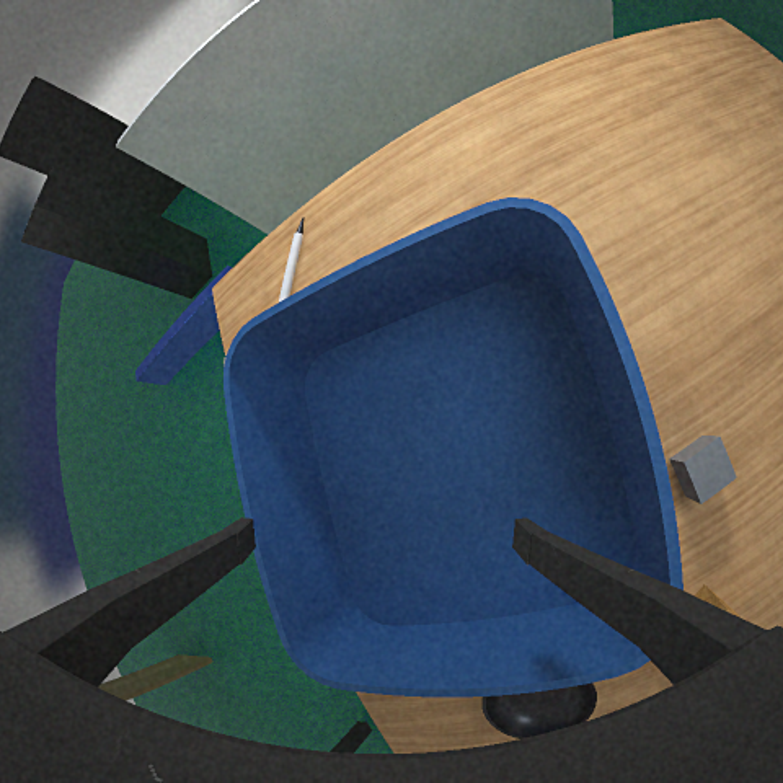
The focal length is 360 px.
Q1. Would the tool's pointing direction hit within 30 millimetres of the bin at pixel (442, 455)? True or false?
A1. False

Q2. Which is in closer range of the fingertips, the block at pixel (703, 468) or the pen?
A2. block

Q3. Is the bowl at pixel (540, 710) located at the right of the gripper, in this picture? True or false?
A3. True

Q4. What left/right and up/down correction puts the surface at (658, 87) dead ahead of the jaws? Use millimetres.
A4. 248 right, 336 up

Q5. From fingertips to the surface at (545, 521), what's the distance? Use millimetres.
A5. 126

